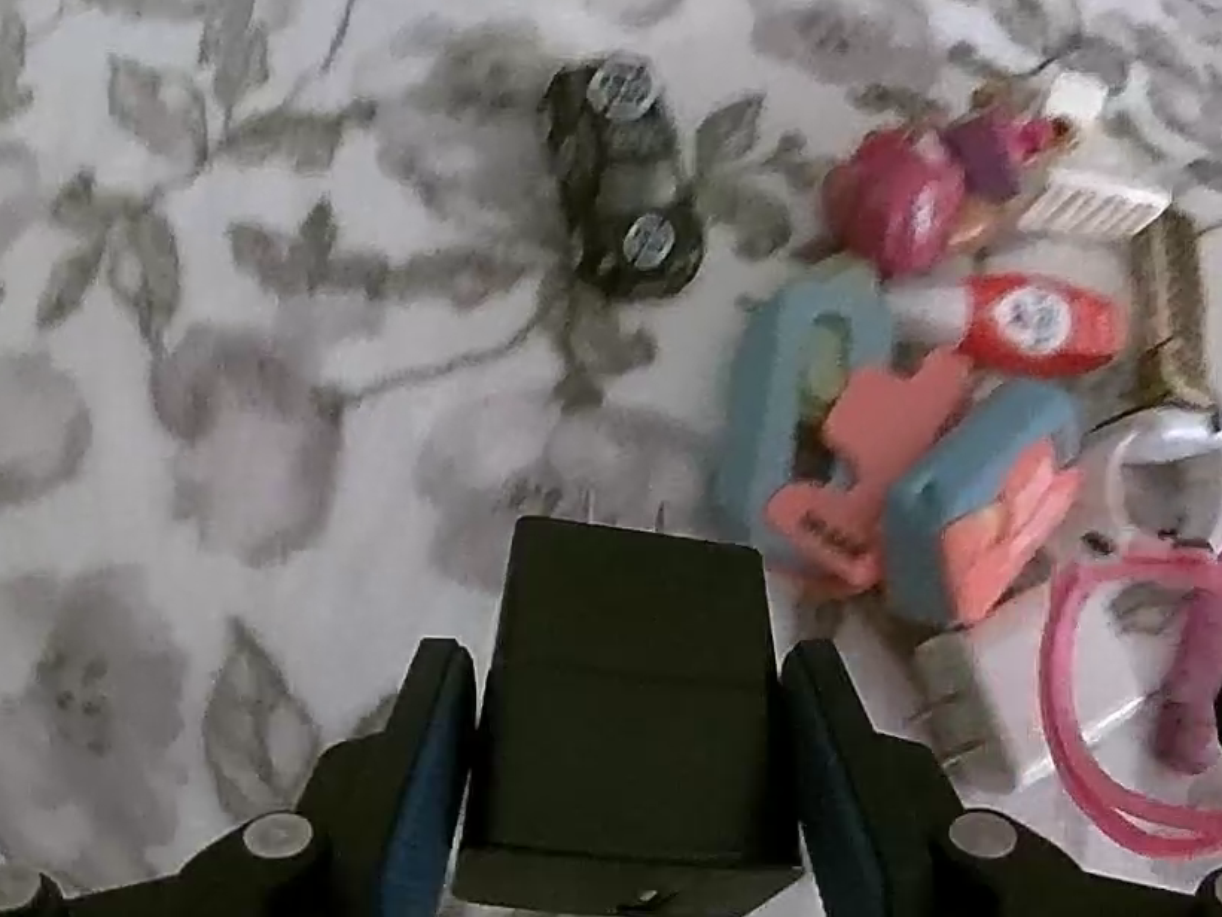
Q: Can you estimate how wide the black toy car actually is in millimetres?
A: Roughly 33 mm
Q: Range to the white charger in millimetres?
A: Roughly 189 mm
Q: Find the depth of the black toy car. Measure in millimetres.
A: Roughly 227 mm
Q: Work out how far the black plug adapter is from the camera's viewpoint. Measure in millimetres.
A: Roughly 109 mm
